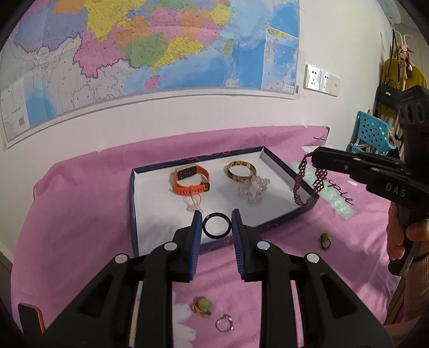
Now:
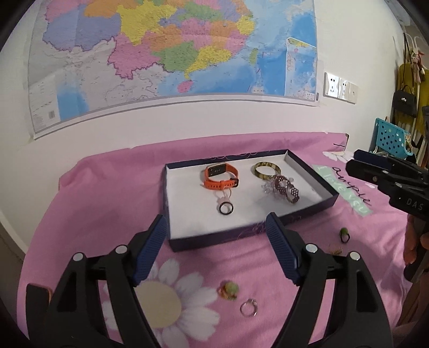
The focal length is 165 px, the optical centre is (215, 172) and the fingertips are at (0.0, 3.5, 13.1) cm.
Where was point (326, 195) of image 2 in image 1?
[305, 196]
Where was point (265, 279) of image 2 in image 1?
[239, 293]
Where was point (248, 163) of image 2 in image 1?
[221, 163]
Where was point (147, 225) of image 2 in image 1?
[116, 235]
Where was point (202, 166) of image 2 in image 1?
[171, 169]
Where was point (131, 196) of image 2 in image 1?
[101, 204]
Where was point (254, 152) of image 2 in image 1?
[228, 151]
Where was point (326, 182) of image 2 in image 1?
[304, 182]
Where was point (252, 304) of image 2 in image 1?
[227, 319]
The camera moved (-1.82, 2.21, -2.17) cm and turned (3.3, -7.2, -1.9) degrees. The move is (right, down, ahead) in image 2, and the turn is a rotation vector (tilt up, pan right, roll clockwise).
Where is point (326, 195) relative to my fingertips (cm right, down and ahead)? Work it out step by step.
Same point in image 1: (305, 196)
Lens distortion: large, but it mostly cancels out here
With the camera's turn undone = (305, 196) rotated by (-3.3, 7.2, 1.9) degrees = (334, 212)
Shift in y = 212 - 195 = 17 px
Pixels from centre = 212 - 172 = 40 px
Depth = (focal length * move down - pixels from centre * move ahead) / shift = (165 * 2.21 - 40 * (-2.17)) / 17 = (364.65 - (-86.8)) / 17 = 451.45 / 17 = 26.6 cm
Right of the camera: about 21.6 cm
Down from the camera: about 4.4 cm
Offset = (right, down, depth) - fingertips = (21.6, 4.4, 26.6) - (0.0, 3.5, 13.1) = (21.6, 0.9, 13.5) cm
Is that point where the fingertips would close? no
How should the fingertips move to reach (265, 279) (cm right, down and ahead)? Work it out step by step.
Same point in image 1: (239, 293)
Lens distortion: too large to triangulate
Estimated depth: about 16.2 cm
Right of the camera: about 5.9 cm
Down from the camera: about 12.8 cm
Offset = (right, down, depth) - fingertips = (5.9, 12.8, 16.2) - (0.0, 3.5, 13.1) = (5.9, 9.3, 3.1) cm
Is that point where the fingertips would close? no
